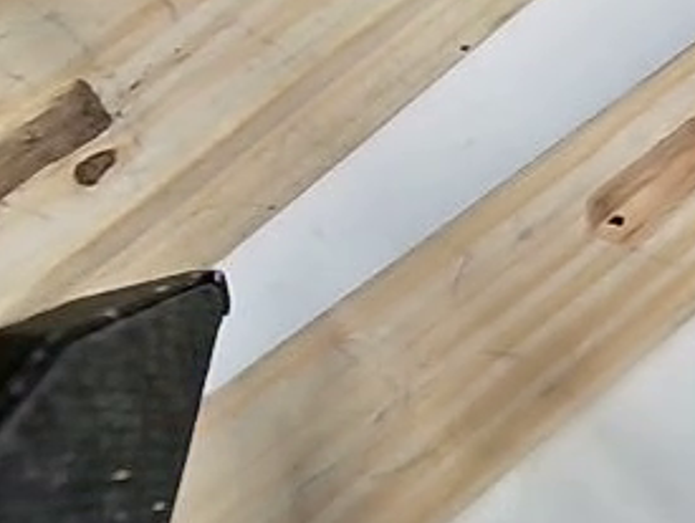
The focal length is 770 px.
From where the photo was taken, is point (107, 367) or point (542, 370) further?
point (542, 370)

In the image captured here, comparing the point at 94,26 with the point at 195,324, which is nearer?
the point at 195,324

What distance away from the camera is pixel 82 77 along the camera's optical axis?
0.172 meters

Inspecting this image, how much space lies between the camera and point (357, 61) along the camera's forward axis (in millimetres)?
162

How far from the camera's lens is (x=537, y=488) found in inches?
4.92

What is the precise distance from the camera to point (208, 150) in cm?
15.9

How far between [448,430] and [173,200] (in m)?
0.072

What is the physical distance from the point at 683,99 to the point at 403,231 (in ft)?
0.197

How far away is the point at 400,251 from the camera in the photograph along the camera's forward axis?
151 mm

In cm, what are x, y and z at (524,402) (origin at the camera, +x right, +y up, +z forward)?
(2.9, -2.3, 12.3)

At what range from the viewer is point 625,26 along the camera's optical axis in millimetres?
157

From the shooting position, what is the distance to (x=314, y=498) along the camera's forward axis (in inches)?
4.96

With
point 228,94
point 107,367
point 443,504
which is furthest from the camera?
point 228,94

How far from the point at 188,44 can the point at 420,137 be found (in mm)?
52

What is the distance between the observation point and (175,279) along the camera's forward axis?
0.334 ft

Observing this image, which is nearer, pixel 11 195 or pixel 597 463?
pixel 597 463

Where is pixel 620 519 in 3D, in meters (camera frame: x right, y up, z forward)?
(0.044, -0.042, 0.119)

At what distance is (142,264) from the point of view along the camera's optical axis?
0.523 ft

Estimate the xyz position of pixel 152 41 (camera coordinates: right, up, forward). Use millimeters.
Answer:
(-39, 46, 171)

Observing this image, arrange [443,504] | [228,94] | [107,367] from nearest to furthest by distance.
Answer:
[107,367] < [443,504] < [228,94]

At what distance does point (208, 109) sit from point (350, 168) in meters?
0.030

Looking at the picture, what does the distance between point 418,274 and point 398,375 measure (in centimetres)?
1.9

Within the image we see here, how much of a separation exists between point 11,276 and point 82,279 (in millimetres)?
12
